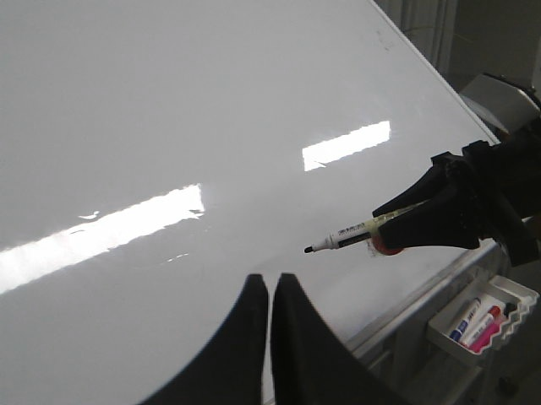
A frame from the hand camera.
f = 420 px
distance from camera to the surface at (x=343, y=316) ... 444 millimetres.
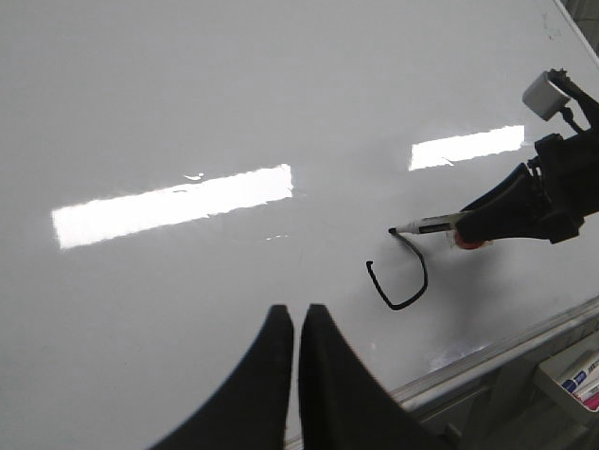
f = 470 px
distance from camera to the surface at (x=325, y=416) ... 73 millimetres.
